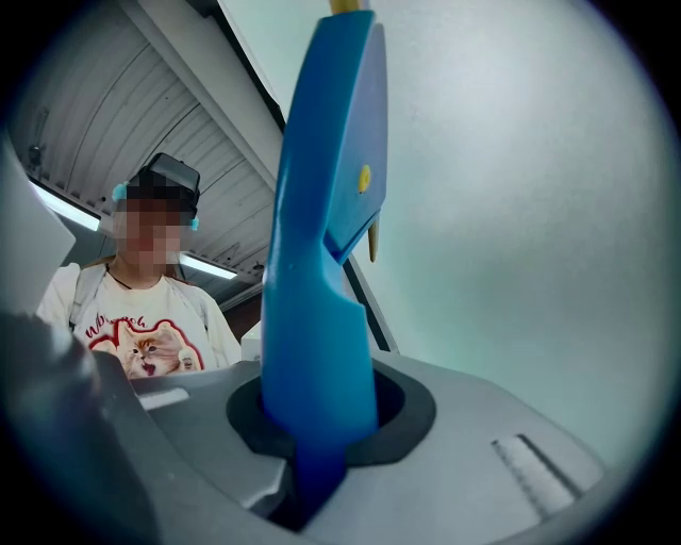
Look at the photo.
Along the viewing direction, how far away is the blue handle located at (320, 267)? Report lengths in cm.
Looks like 5.1 cm.
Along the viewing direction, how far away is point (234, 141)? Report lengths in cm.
Looks like 101.1 cm.
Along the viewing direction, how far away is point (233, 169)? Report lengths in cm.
Looks like 140.5 cm.
